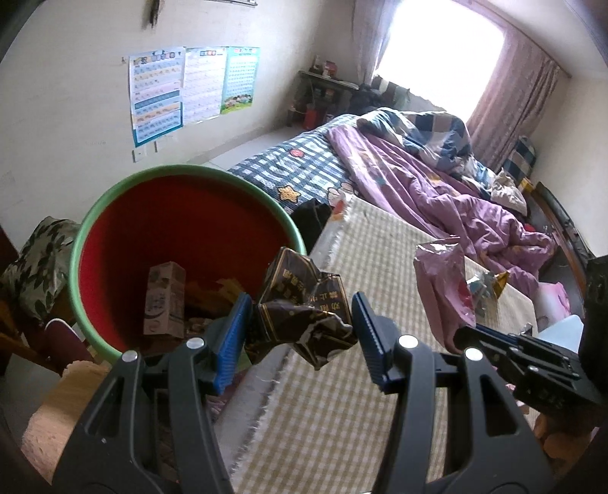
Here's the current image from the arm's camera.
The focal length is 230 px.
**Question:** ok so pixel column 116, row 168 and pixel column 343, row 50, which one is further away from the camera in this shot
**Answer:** Pixel column 343, row 50.

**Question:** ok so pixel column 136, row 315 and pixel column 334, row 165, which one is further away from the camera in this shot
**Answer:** Pixel column 334, row 165.

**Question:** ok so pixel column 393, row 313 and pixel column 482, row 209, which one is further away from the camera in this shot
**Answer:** Pixel column 482, row 209.

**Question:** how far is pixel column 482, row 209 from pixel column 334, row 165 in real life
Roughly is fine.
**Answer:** 89 centimetres.

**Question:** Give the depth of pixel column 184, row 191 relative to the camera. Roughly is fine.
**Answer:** 27 centimetres.

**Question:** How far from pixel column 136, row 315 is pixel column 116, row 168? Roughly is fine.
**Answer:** 128 centimetres.

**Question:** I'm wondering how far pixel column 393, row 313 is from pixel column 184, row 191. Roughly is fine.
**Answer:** 30 centimetres.

